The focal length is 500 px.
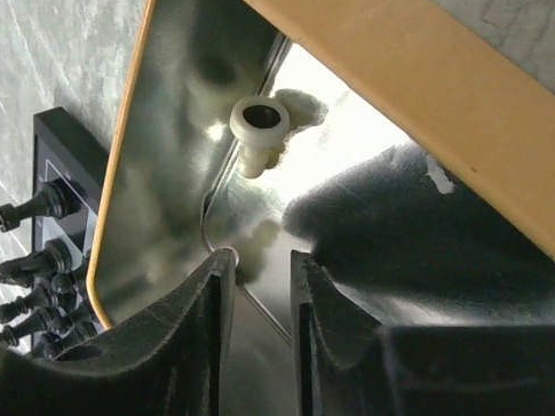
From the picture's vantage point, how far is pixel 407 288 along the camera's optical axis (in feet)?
0.430

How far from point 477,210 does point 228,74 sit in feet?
0.217

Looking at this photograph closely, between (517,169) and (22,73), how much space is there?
24.3 cm

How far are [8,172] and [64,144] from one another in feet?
0.388

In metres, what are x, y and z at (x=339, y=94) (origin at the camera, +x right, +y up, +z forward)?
(0.015, 0.028, 0.123)

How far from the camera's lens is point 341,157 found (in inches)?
5.13

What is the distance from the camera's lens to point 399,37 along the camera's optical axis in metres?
0.079

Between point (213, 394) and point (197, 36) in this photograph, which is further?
point (213, 394)

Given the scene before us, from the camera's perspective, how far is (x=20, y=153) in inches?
10.93

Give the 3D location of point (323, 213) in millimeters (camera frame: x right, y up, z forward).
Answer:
(13, -1, 142)

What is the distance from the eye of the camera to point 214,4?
93mm

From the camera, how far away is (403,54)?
2.92 inches

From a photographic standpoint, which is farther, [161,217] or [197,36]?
[161,217]

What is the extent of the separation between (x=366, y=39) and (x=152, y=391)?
59mm

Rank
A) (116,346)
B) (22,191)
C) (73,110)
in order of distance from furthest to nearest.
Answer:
(22,191) → (73,110) → (116,346)

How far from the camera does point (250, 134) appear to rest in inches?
5.02

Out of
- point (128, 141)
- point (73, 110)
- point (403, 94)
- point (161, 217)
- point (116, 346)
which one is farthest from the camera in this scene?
point (73, 110)

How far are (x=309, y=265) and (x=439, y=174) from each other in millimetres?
45

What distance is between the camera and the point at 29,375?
0.131 ft

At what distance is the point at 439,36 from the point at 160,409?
0.253 feet

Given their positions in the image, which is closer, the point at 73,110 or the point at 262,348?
the point at 262,348

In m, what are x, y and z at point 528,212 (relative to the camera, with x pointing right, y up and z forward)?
(0.029, 0.000, 0.056)

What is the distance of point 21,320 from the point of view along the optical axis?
0.293 m
